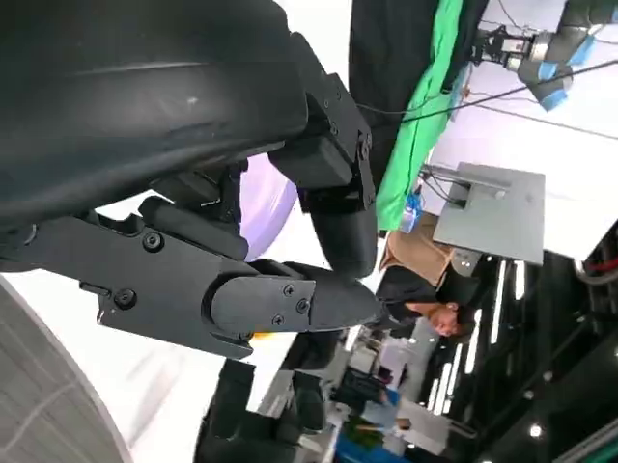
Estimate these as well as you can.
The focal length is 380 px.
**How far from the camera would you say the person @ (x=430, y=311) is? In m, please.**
I'd say 2.01 metres.

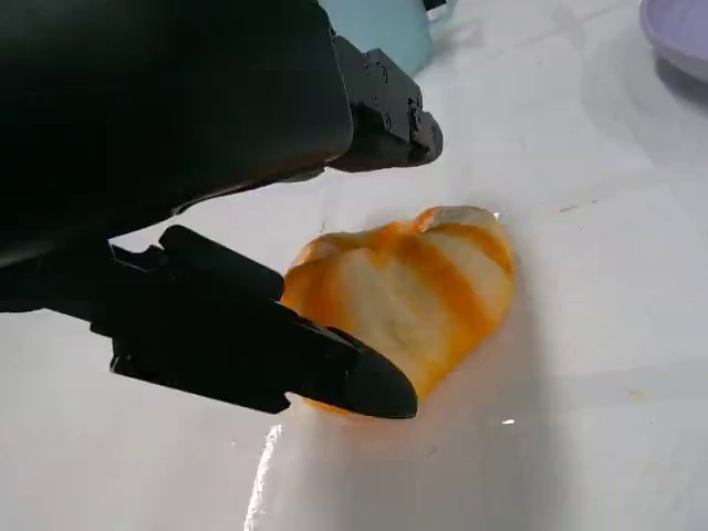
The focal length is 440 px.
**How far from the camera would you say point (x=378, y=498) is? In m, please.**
I'd say 0.15 metres.

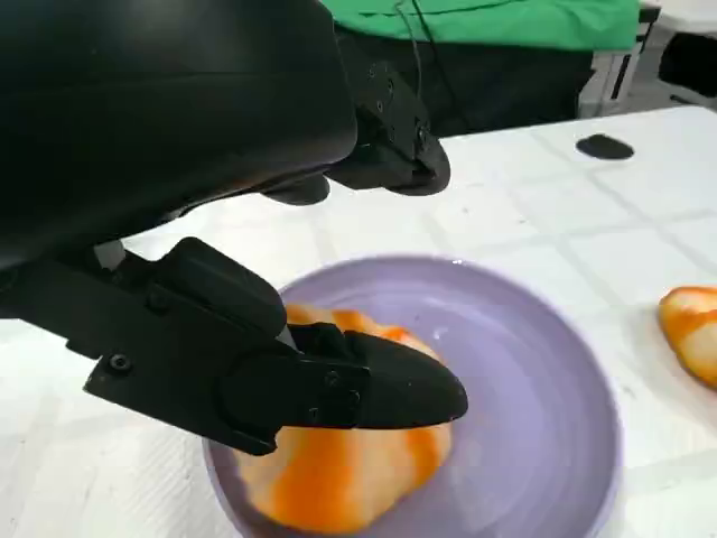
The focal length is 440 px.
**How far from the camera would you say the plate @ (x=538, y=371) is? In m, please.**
I'd say 0.25 metres.

